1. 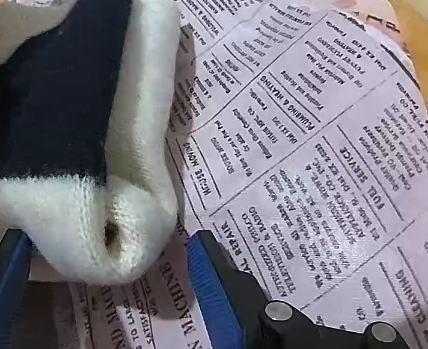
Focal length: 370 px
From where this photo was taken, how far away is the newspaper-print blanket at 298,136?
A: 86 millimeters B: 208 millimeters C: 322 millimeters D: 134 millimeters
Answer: D
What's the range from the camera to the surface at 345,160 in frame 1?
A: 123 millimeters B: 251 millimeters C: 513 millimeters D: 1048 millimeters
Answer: A
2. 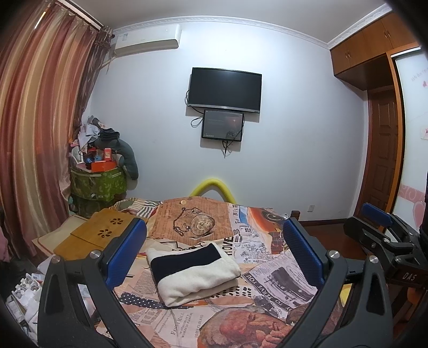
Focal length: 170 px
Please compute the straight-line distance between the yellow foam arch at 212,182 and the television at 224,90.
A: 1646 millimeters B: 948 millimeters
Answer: B
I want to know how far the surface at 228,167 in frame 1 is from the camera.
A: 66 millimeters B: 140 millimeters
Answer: B
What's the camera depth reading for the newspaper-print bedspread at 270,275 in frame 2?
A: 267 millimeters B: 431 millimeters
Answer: B
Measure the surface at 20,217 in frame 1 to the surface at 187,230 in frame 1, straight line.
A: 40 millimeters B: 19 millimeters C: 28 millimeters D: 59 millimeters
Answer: D
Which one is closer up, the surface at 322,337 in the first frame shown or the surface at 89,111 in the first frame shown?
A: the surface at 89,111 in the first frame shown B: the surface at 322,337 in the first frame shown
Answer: B
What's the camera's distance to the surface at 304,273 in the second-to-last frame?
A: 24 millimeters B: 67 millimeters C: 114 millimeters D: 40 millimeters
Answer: C
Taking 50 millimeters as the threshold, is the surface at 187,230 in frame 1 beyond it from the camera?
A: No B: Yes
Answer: B
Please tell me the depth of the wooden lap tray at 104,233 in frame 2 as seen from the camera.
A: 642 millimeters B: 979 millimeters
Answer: A
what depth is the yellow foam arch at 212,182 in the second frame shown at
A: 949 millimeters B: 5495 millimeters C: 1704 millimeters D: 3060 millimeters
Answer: C
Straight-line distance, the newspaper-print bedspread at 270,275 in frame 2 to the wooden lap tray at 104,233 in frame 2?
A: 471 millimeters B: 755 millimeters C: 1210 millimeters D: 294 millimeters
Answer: B
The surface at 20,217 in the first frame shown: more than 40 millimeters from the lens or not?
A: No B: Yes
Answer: B
